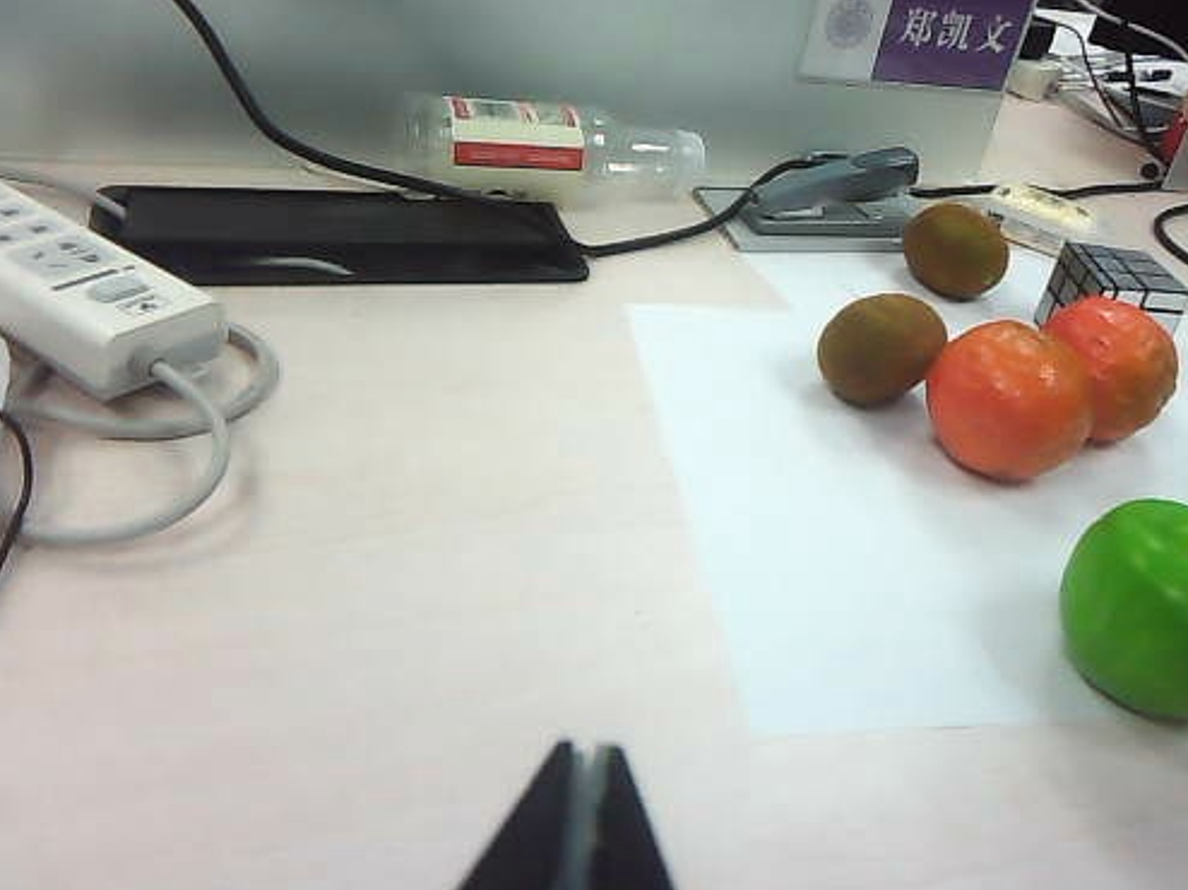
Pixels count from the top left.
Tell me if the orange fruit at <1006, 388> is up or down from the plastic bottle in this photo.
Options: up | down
down
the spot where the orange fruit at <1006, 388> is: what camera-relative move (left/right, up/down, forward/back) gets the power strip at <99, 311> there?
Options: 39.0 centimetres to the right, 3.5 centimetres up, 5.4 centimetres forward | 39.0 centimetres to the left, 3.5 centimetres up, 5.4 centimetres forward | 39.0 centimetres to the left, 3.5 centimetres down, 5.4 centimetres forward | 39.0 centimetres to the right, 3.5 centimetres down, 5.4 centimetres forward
39.0 centimetres to the right, 3.5 centimetres down, 5.4 centimetres forward
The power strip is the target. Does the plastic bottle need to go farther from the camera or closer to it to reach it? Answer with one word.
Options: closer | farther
closer
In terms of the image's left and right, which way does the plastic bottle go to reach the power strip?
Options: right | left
left
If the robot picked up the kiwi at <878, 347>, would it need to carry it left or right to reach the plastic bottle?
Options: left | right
left
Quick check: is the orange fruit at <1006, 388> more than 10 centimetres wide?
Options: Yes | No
No
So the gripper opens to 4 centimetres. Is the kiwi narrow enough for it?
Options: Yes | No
No
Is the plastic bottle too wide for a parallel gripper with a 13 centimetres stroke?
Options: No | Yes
No
